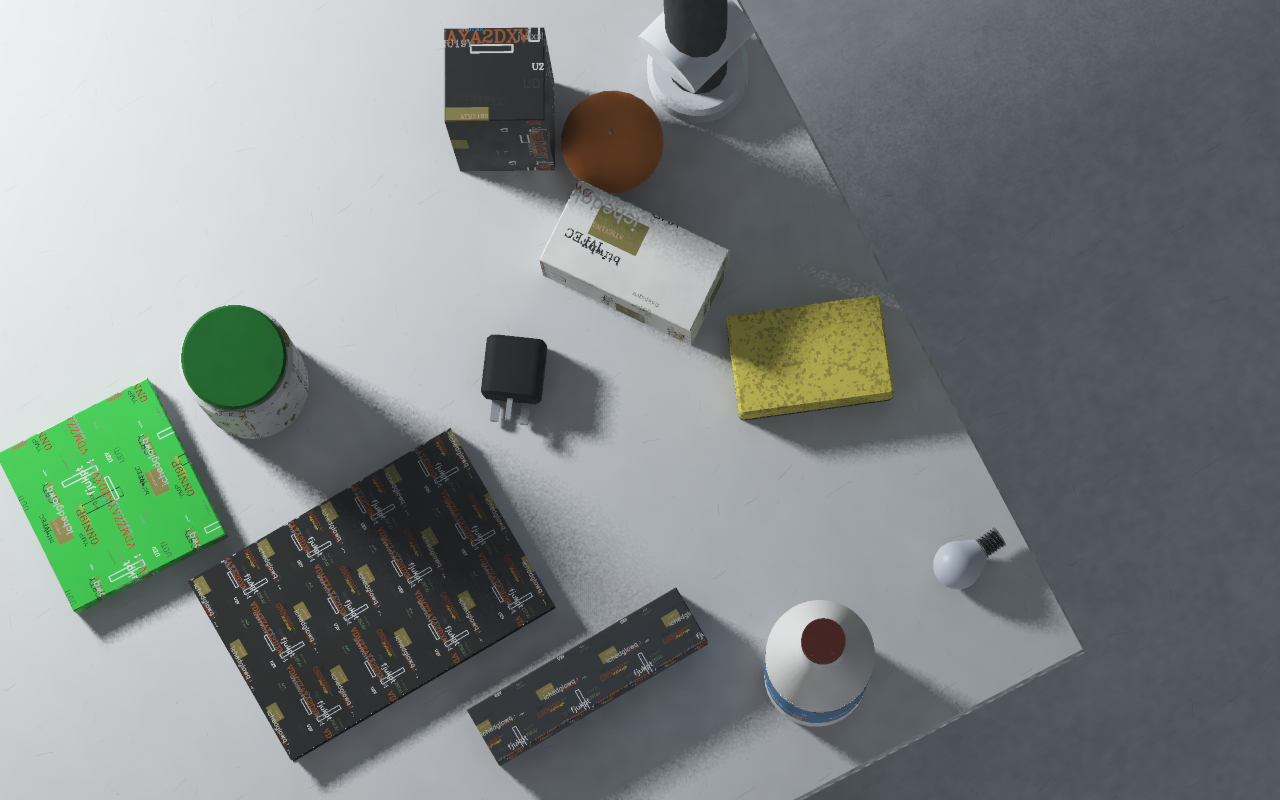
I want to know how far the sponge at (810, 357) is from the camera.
3.48 metres.

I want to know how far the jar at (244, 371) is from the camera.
3.37 metres.

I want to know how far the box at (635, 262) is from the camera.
3.45 metres.

